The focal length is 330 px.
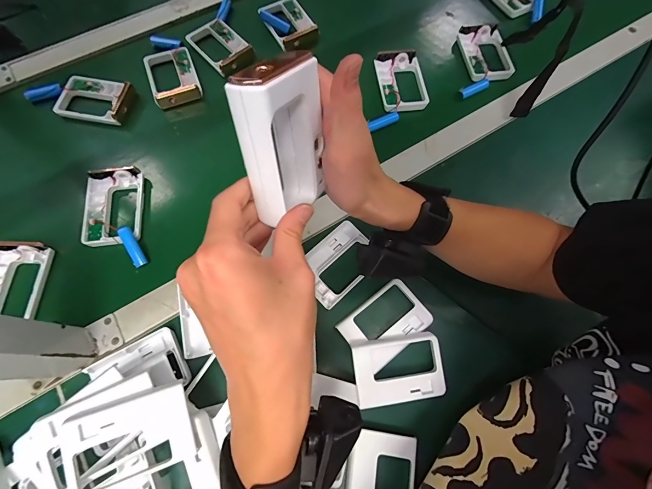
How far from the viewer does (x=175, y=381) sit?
0.975 feet

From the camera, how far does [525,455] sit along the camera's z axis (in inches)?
9.59

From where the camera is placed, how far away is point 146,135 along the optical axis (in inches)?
18.48

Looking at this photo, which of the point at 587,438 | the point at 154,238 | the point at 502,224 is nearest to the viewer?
the point at 587,438

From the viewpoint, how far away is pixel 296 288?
0.617ft

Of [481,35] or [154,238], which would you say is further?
[481,35]

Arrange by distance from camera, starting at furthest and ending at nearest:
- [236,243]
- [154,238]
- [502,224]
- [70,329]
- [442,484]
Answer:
[154,238], [70,329], [502,224], [442,484], [236,243]

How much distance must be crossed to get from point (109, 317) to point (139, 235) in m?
0.10

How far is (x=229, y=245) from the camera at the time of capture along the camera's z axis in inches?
6.55

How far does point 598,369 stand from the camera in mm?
231

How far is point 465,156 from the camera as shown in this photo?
1.580ft

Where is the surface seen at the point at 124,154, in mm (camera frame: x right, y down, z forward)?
(-284, -127, 459)

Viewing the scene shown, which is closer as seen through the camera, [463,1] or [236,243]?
[236,243]

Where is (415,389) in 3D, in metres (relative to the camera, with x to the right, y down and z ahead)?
(0.093, 0.152, 0.342)

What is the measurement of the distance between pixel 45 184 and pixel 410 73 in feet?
1.82

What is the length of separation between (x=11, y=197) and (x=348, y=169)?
493mm

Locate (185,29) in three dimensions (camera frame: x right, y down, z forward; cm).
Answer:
(-22.8, -34.8, 52.9)

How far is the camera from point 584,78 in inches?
19.74

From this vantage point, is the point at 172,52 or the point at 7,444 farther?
the point at 172,52

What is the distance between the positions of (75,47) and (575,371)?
773mm

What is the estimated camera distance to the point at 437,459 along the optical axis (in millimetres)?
283

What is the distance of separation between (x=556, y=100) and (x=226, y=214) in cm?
54.1

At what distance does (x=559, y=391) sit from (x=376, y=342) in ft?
0.53
